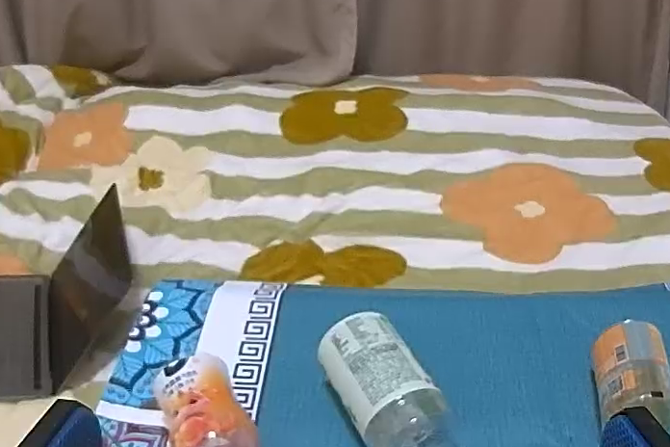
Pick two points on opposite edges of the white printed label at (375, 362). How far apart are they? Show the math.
Actual size ≈ 5.9 cm
Endpoints: (334, 390), (405, 343)
Size in pixels = √((405 - 334)² + (390 - 343)²) = 85 px
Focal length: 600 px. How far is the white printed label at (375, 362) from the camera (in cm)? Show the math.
Depth = focal length × actual size / size in pixels = 600 × 5.9 / 85 = 41.6 cm
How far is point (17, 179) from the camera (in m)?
1.096
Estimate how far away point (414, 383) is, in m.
0.377
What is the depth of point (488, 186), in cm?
102.6
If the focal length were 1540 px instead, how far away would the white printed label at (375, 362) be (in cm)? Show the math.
Depth = focal length × actual size / size in pixels = 1540 × 5.9 / 85 = 106.9 cm
